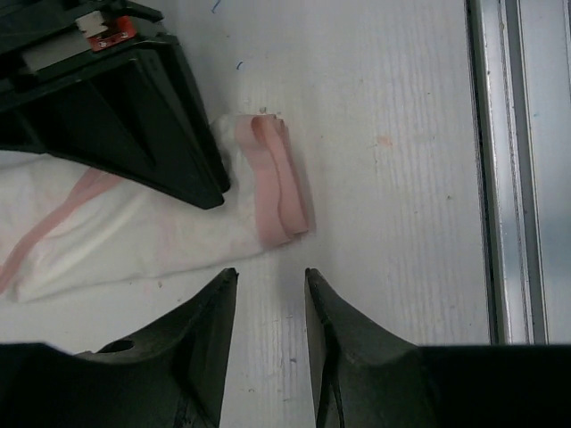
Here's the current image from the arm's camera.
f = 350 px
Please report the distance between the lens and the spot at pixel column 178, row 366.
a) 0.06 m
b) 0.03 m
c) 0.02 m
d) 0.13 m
a
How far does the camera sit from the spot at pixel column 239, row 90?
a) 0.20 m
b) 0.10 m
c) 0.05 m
a
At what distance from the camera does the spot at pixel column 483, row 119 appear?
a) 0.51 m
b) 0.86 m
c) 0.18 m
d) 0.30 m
c
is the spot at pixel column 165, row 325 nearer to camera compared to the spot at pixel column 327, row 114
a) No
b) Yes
b
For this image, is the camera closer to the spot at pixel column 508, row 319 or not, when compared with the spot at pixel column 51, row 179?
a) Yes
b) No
a
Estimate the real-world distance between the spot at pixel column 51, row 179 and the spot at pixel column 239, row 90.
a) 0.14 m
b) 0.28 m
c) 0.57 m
a
